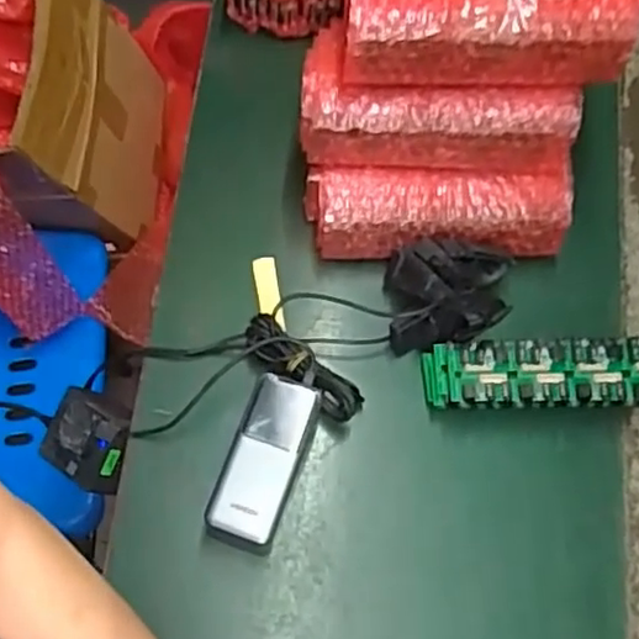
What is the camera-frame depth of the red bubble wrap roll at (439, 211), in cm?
65.9
